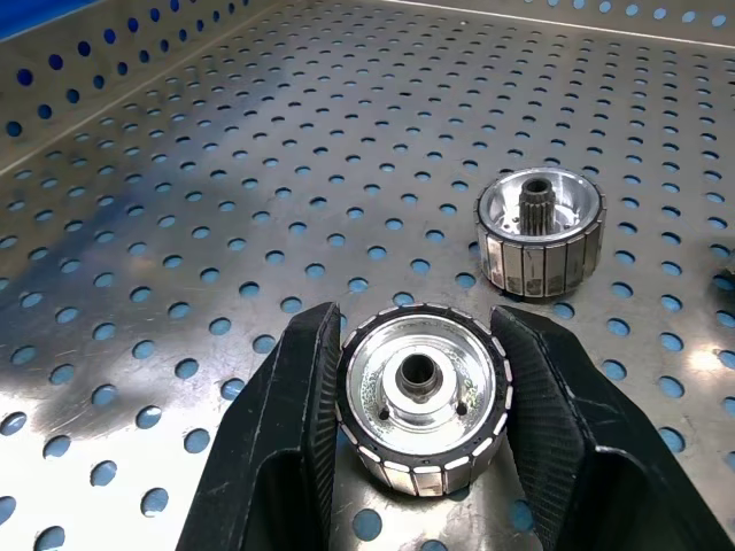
Operator: Pixel (679, 336) vs pixel (683, 153): is the first one farther from the camera? (yes/no)
Robot: no
Operator: Pixel (248, 397) vs pixel (579, 295): is the first one farther from the camera? (yes/no)
Robot: no
Operator: Pixel (182, 26) vs pixel (67, 117): is the first one farther from the camera? (yes/no)
Robot: yes
